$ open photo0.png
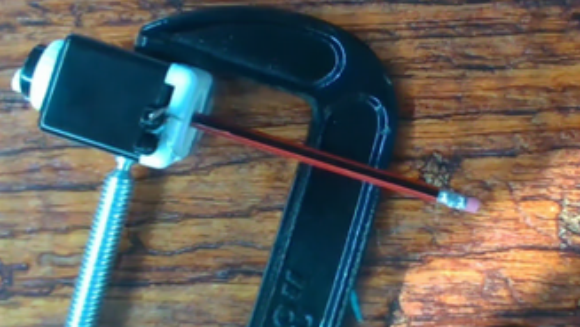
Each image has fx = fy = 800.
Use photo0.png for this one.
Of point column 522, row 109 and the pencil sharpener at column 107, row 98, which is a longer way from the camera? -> Point column 522, row 109.
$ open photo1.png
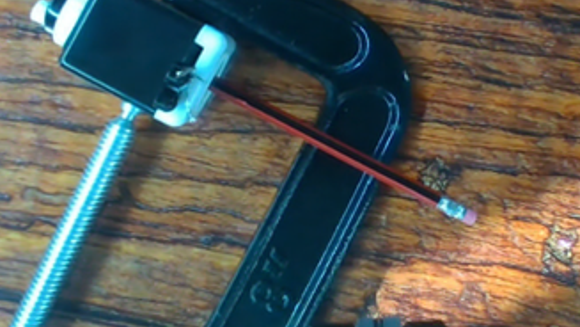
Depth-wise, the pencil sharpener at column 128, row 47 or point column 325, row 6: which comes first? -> The pencil sharpener at column 128, row 47.
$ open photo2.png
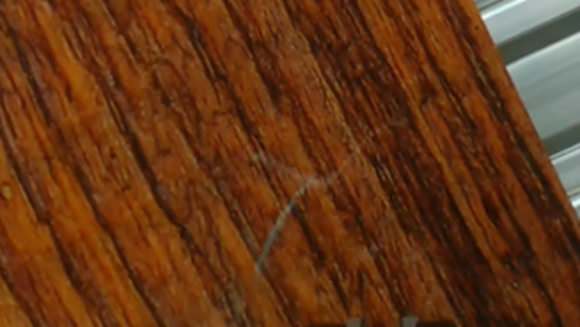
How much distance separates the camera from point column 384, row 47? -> 29.7 cm.
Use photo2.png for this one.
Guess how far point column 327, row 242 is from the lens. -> 30.7 cm.
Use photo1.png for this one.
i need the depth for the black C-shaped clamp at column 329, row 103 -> 40.8 cm.
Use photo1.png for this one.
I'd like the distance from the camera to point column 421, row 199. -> 39.1 cm.
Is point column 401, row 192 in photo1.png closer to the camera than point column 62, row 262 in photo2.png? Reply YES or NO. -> NO.
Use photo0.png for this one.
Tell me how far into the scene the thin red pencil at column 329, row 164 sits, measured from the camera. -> 38.6 cm.
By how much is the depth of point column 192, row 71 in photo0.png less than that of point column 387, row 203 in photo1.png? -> 6.9 cm.
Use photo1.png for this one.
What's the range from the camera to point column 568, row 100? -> 41.1 cm.
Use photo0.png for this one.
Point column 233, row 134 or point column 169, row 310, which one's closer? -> Point column 233, row 134.
